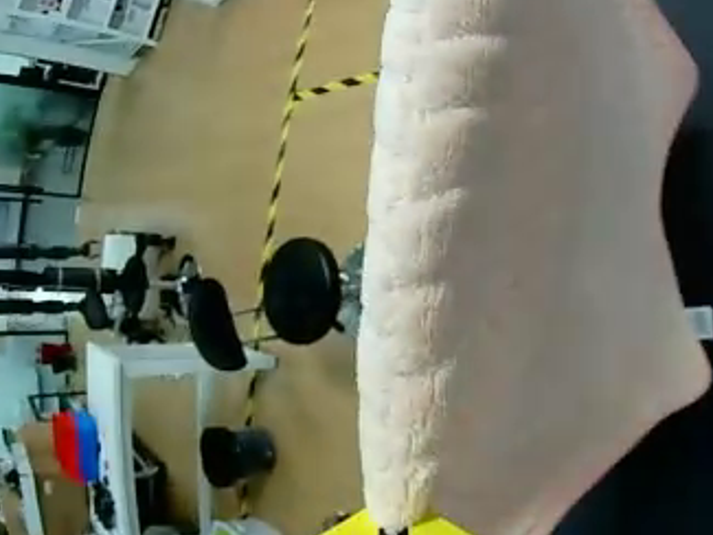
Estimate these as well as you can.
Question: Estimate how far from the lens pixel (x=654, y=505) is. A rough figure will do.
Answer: 34 centimetres

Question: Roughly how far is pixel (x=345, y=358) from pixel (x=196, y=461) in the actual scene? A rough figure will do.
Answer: 121 centimetres

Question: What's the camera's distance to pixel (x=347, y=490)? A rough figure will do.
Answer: 150 centimetres

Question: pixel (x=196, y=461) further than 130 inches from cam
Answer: no

